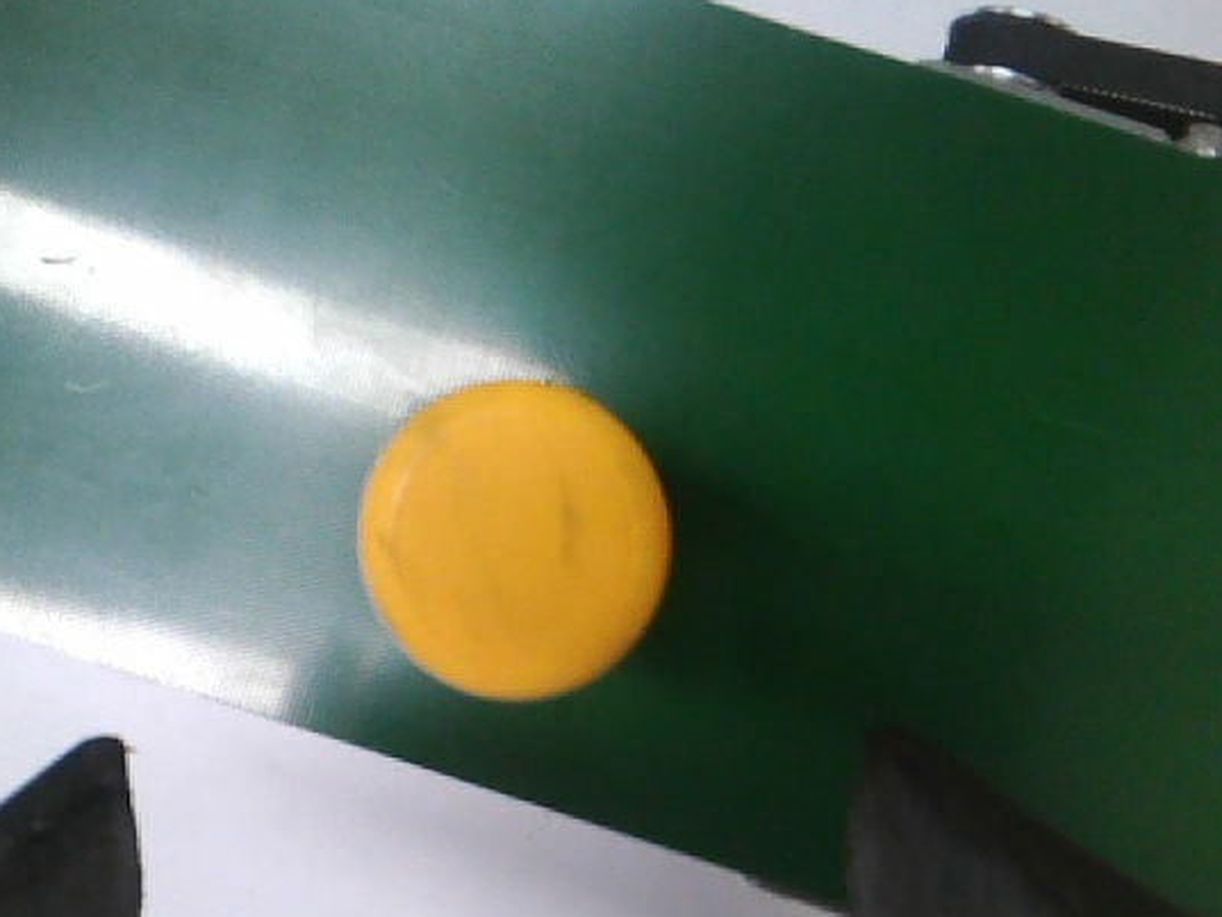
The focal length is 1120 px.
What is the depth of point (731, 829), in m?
0.210
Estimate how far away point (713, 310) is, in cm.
20.4
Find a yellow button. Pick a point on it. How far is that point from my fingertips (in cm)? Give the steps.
Where the fingertips would meet: at (521, 820), depth ≈ 11.7 cm
Yellow button: at (513, 515), depth ≈ 14.5 cm
Ahead = object depth - fingertip depth = 14.5 - 11.7 = 2.8 cm
Right of the fingertips ≈ 0.0 cm
Down from the fingertips ≈ -3.2 cm
Straight-line distance = √(ahead² + right² + down²) = √(2.8² + 0.0² + (-3.2)²) = 4.3 cm
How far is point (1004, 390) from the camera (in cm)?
20.4
